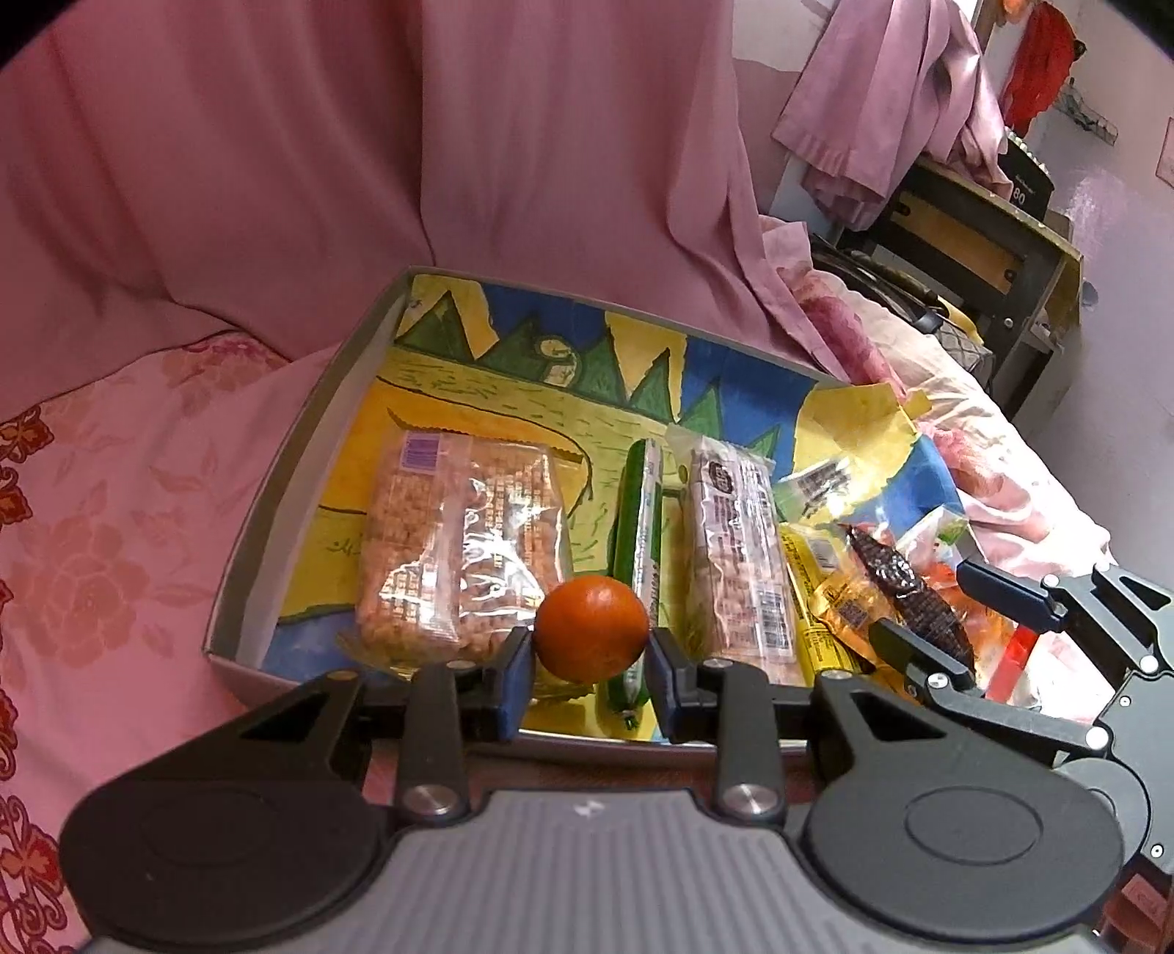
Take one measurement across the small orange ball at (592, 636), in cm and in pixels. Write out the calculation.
Real size ≈ 2.9 cm
Edge pixels: (568, 580), (611, 677)
Apparent size = sqrt((611 - 568)^2 + (677 - 580)^2) = 106 px
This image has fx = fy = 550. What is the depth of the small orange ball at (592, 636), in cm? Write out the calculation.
Distance = focal length * real size / apparent size = 550 * 2.9 / 106 = 15.0 cm
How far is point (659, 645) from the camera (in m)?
0.128
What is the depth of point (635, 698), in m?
0.171
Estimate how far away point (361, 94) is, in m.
0.271
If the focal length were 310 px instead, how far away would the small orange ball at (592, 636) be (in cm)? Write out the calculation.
Distance = focal length * real size / apparent size = 310 * 2.9 / 106 = 8.5 cm
